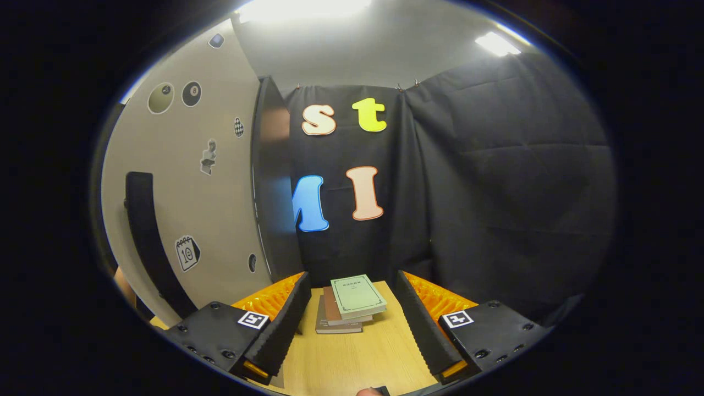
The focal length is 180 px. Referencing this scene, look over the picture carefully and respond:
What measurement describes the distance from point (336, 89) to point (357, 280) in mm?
1219

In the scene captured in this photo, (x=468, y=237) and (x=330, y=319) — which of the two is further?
(x=468, y=237)

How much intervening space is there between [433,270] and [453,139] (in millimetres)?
793

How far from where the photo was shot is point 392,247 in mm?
945

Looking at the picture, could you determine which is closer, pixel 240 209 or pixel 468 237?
pixel 240 209

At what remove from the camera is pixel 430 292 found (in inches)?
4.00

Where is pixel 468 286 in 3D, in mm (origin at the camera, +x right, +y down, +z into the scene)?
(567, 467, 633)

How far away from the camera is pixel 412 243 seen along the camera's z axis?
927mm

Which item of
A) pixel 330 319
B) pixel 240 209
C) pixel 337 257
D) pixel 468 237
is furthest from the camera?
pixel 337 257

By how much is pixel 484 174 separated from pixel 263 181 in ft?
2.722

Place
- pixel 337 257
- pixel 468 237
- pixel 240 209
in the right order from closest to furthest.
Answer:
pixel 240 209, pixel 468 237, pixel 337 257

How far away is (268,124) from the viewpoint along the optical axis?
1.318ft

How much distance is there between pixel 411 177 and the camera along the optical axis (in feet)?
3.007

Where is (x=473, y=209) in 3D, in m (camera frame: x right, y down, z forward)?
(0.549, 0.039, 0.665)

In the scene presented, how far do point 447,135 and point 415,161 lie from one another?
9.79 inches

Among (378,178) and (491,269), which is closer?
(491,269)

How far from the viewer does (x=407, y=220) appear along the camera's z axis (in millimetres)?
929

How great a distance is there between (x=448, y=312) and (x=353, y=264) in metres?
0.915

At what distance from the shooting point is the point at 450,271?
0.737 metres

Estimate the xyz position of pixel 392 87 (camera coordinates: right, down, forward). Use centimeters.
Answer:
(28.3, -93.5, 99.3)

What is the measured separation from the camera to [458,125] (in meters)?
0.689

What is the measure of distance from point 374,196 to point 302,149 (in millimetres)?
475

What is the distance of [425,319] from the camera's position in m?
0.070
